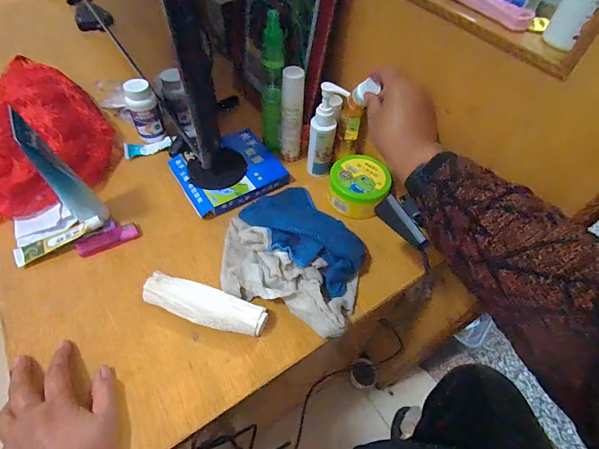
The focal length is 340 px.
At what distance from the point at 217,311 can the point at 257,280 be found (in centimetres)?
6.3

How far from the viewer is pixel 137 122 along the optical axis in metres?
0.593

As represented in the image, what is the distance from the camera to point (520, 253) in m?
0.265

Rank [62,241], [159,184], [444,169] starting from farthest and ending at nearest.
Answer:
[159,184], [62,241], [444,169]

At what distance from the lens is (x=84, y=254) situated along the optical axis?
1.552ft

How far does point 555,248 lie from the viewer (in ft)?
0.815

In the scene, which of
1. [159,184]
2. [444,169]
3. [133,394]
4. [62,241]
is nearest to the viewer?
[444,169]

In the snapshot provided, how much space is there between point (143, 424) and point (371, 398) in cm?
74.5

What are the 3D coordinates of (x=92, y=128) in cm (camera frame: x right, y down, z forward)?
(-35.1, -16.3, 57.3)

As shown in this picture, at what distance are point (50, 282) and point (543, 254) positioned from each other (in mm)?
552

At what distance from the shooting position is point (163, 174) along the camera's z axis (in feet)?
1.874

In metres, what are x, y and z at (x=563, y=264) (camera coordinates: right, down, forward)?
(0.189, 0.028, 0.242)

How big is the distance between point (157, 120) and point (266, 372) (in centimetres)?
46.1

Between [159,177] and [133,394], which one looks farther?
[159,177]

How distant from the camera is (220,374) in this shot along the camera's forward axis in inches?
15.46

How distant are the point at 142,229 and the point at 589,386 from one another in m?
0.518

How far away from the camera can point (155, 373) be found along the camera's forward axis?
39.3 cm

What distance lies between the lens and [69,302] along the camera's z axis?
436mm

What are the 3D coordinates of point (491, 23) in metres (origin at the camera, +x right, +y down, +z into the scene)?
(0.195, -0.205, 0.344)

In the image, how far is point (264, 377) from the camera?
1.299 ft

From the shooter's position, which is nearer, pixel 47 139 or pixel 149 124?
pixel 47 139

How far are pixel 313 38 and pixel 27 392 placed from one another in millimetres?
568

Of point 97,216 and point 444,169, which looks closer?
point 444,169
